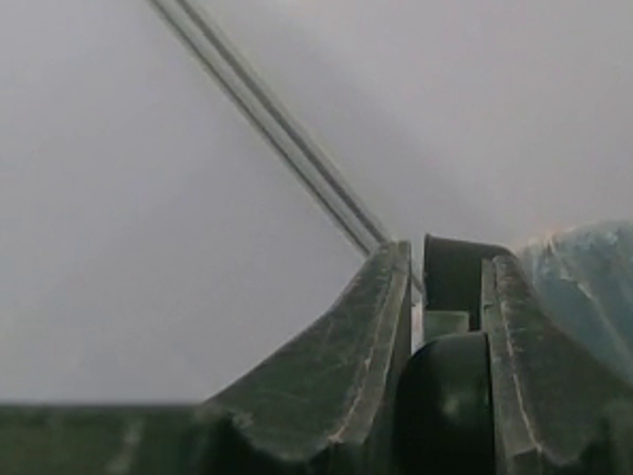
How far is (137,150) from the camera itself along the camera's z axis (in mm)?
815

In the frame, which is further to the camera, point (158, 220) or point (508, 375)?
point (158, 220)

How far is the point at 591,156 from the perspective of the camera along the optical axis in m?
0.64

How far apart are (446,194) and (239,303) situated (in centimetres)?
23.2

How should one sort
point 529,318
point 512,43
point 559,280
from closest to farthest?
1. point 529,318
2. point 559,280
3. point 512,43

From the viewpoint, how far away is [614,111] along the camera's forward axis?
0.59 metres

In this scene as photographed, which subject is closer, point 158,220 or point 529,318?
point 529,318

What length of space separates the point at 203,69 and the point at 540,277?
521 mm

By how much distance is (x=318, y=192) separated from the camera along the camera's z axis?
0.90 metres

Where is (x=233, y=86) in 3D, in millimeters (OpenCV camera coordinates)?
(-81, -152, 850)

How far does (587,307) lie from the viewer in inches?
16.43

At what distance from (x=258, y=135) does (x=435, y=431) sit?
0.79m

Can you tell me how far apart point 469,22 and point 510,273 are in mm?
526

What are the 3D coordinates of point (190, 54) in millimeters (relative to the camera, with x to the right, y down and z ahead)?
(-122, -182, 845)

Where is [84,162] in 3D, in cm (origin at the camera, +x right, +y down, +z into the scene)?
(-20.5, -6.9, 79.1)

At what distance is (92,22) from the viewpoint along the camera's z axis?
2.622 ft

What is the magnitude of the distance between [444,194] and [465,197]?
0.03 metres

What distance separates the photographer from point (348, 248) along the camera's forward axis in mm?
927

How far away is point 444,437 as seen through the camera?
0.341 ft

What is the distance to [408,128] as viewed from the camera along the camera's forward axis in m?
0.77

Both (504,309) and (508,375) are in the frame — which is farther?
(504,309)

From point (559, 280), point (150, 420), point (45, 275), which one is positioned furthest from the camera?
point (45, 275)

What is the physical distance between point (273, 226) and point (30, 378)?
262 mm
